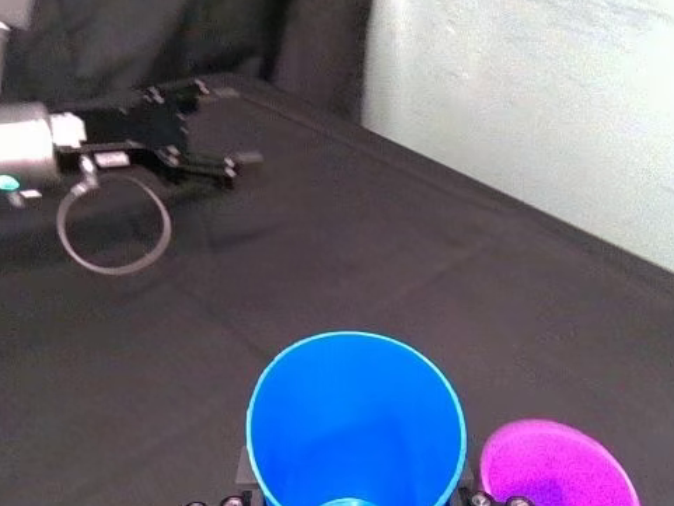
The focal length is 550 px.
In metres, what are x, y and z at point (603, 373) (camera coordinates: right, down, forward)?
(0.193, 0.088, 0.402)

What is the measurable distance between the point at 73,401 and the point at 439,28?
2.698ft

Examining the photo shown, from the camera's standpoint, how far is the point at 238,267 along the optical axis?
489mm

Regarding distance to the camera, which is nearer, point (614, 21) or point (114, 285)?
point (114, 285)

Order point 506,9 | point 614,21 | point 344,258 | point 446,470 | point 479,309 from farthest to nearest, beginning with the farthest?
1. point 506,9
2. point 614,21
3. point 344,258
4. point 479,309
5. point 446,470

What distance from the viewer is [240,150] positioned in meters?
0.686

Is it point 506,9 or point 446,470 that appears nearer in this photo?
point 446,470

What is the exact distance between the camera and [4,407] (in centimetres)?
35.2

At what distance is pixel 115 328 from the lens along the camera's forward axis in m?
0.419

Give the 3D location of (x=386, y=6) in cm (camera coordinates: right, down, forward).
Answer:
(8.6, -43.8, 101.1)

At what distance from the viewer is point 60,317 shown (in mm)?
425

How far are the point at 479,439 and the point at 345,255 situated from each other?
215 millimetres

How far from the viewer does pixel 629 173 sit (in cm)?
77.4

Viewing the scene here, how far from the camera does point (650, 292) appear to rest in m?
0.483

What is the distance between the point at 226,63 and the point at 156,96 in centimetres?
52.0

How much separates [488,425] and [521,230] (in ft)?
0.833

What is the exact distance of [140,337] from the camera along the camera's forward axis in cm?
41.1

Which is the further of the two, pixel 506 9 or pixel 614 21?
pixel 506 9

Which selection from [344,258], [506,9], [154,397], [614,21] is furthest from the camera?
[506,9]

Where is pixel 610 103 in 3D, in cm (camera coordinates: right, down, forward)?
(36.6, -20.0, 76.3)

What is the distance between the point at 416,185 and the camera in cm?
62.5

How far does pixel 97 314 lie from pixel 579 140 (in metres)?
0.696

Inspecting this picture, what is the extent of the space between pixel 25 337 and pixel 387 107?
84.1 cm
